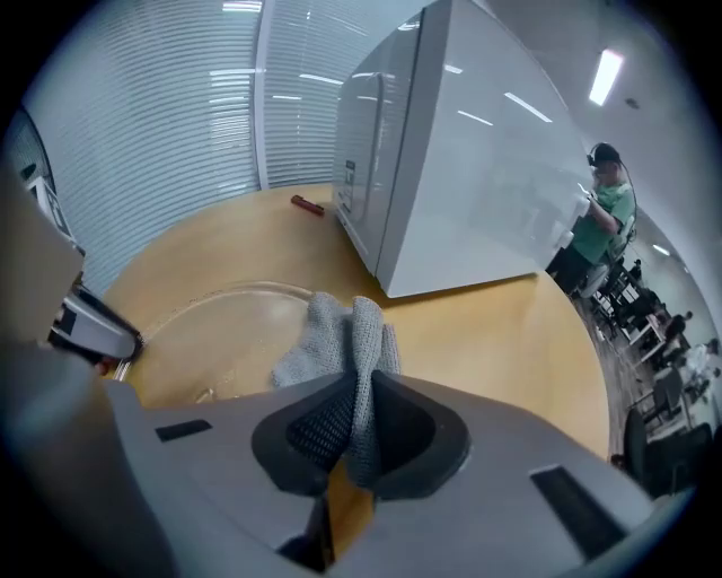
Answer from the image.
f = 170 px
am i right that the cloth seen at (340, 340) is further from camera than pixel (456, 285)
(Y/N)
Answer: N
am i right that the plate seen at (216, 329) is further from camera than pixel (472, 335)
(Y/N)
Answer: N
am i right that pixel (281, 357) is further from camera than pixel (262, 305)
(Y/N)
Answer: N
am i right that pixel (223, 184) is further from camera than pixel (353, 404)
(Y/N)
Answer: Y
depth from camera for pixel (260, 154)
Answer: Around 46.4 cm
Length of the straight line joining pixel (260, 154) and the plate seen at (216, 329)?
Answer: Around 66.4 cm
